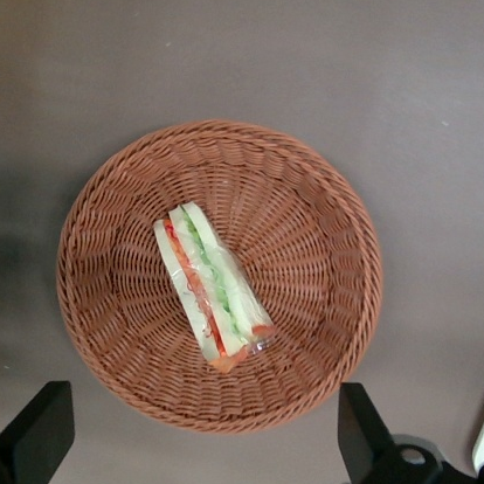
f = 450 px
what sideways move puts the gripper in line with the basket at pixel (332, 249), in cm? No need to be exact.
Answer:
10 centimeters right.
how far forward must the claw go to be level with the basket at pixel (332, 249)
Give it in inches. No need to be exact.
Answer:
Roughly 11 inches.
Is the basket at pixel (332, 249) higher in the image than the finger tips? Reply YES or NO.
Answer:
YES.
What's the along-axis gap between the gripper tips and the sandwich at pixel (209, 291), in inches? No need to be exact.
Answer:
Roughly 8 inches.
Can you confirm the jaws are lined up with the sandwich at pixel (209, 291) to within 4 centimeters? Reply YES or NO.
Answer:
YES.
